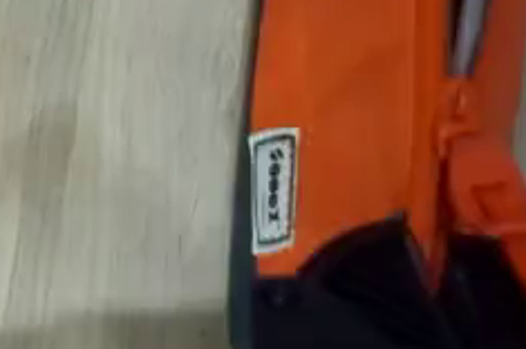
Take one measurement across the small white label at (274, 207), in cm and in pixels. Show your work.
True size ≈ 3.3 cm
Edge pixels: (274, 130), (274, 251)
Size in the image = 251 - 130 = 121 px
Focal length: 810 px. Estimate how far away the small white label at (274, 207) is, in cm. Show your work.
Distance = focal length × true size / size in the image = 810 × 3.3 / 121 = 22.1 cm
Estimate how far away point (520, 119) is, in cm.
30.2
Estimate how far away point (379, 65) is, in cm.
20.2
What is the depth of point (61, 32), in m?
0.312
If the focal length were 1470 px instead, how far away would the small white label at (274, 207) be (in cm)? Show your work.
Distance = focal length × true size / size in the image = 1470 × 3.3 / 121 = 40.1 cm
